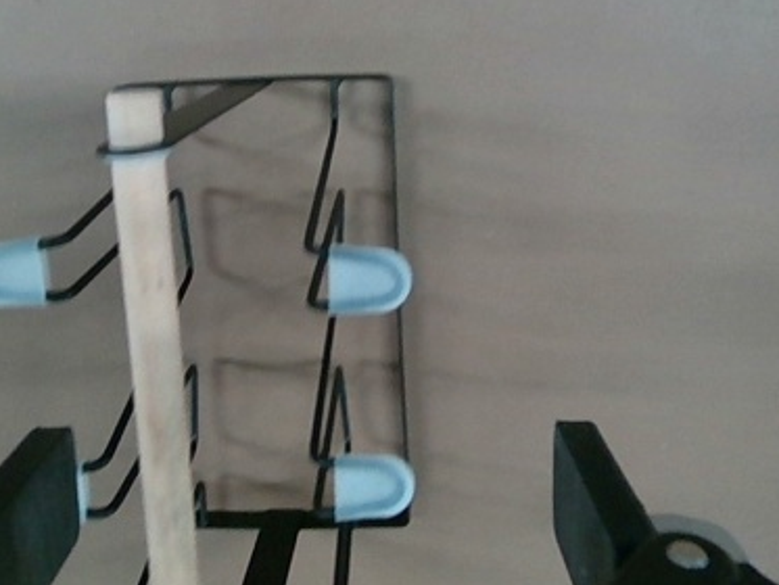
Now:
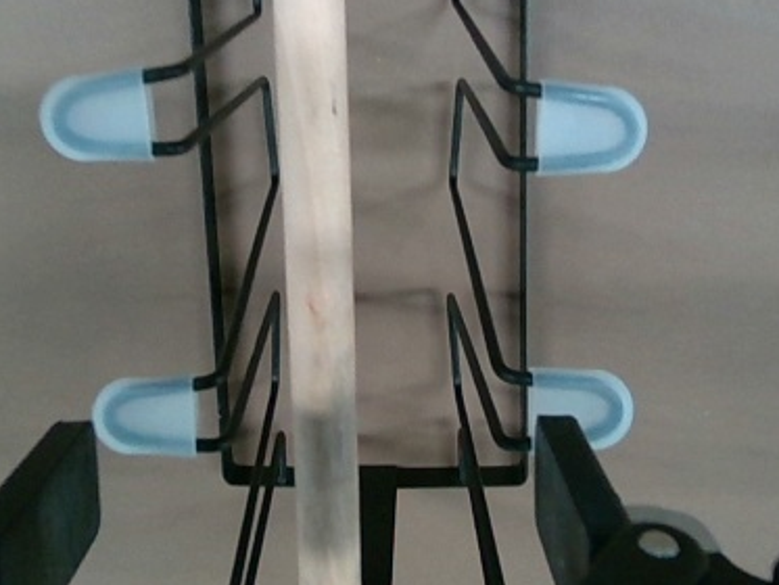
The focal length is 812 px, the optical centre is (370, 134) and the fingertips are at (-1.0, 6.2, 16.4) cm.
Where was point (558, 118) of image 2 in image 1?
[342, 271]
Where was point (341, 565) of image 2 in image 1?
out of view
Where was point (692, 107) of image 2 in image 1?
[536, 208]
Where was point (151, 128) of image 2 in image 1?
[45, 280]
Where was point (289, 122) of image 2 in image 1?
[129, 292]
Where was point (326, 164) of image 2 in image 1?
[156, 322]
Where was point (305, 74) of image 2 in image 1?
[138, 260]
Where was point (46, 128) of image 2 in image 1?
out of view
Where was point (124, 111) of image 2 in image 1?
[25, 269]
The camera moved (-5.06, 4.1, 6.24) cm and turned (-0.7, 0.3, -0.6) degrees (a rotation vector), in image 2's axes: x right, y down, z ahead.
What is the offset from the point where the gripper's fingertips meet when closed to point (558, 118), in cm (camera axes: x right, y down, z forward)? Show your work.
Match in image 1: (342, 271)
Lens distortion: small
With the camera's turn undone = (342, 271) rotated by (0.7, -0.3, 0.6) degrees = (336, 261)
Disparity in x = 336 - 558 = -222 px
Pixels from centre = 336 - 370 = -34 px
Depth = (focal length * move right - pixels from centre * move ahead) / disparity = (812 * (-5.06) - (-34) * 6.24) / (-222) = (-4108.72 - (-212.16)) / (-222) = -3896.56 / (-222) = 17.6 cm
Right of the camera = (x - centre x) * depth / focal length = (558 - 370) * 17.6 / 812 = 4.1 cm
Down from the camera = (y - centre y) * depth / focal length = (118 - 134) * 17.6 / 812 = -0.3 cm
From the fingertips = (right, down, depth) - fingertips = (4.1, -0.3, 17.6) - (-1.0, 6.2, 16.4) = (5.1, -6.5, 1.2) cm
Would the fingertips close on that exact spot? no
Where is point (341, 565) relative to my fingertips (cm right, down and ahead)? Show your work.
Match in image 1: out of view, so can't triangulate
Depth: about 16.9 cm
Right of the camera = (x - centre x) * depth / focal length = (341 - 370) * 16.9 / 812 = -0.6 cm
Down from the camera = (y - centre y) * depth / focal length = (565 - 134) * 16.9 / 812 = 9.0 cm
From the fingertips = (right, down, depth) - fingertips = (-0.6, 9.0, 16.9) - (-1.0, 6.2, 16.4) = (0.4, 2.8, 0.5) cm
Would the fingertips close on that exact spot? no
